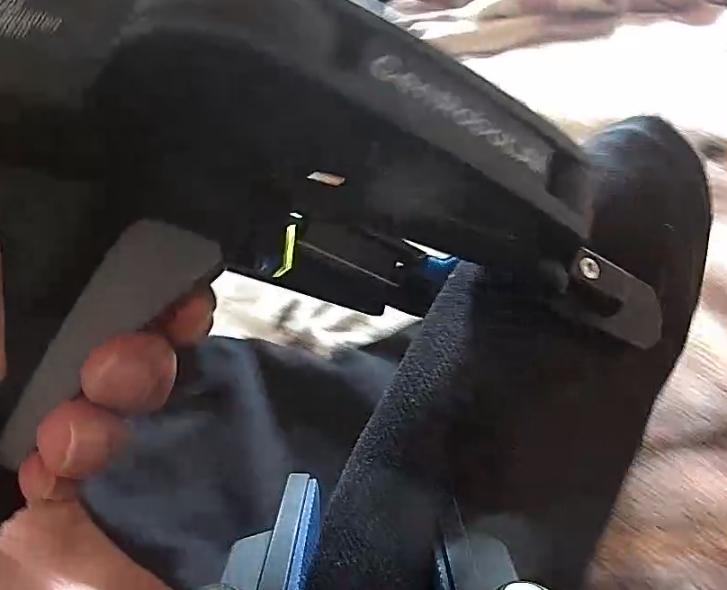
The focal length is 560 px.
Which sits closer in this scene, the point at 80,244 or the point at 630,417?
the point at 80,244

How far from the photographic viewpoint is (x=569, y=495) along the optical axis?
12.1 cm

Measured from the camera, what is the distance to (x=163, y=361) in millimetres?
109

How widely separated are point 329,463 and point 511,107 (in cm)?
28.6

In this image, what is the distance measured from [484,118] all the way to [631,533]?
0.797ft

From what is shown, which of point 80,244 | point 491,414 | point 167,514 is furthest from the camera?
point 167,514

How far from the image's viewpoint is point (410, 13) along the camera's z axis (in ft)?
4.059

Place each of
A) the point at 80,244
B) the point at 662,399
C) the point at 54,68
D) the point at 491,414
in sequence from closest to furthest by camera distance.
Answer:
the point at 54,68, the point at 80,244, the point at 491,414, the point at 662,399

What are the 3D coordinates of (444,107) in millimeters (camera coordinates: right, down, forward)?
(12, -29, 82)

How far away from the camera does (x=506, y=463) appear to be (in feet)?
0.386

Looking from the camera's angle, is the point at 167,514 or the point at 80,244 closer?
the point at 80,244

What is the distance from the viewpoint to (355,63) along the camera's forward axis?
0.253ft

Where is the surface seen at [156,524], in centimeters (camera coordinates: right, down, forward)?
(-14.4, 15.5, 33.6)

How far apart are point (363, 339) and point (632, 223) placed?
31.5 centimetres

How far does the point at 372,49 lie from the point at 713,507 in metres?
0.268

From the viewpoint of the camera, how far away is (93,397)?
10.1cm

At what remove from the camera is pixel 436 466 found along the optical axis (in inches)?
4.45

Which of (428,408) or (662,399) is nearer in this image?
(428,408)

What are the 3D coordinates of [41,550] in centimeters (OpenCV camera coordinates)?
(-27.2, 20.7, 36.8)

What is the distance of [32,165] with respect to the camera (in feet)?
0.275

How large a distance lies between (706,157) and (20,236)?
0.500 metres

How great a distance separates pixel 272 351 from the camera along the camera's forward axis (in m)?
0.416

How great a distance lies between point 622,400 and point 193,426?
0.321 metres
